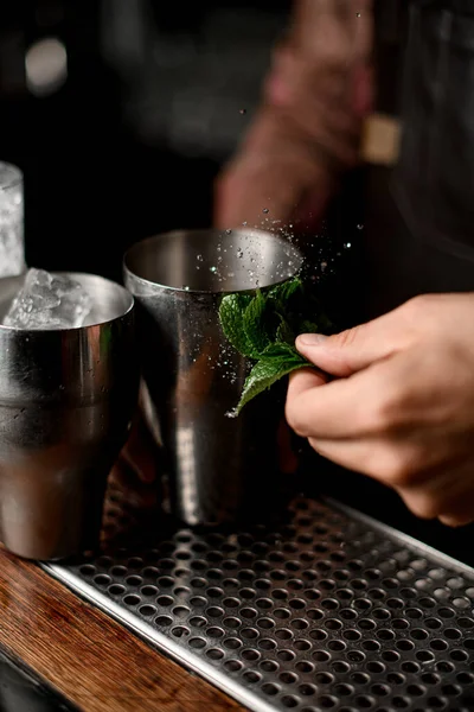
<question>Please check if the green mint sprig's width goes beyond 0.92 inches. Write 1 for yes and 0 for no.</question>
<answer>1</answer>
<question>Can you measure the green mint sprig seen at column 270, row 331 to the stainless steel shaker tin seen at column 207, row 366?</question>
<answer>I'd say 1.6 inches.</answer>
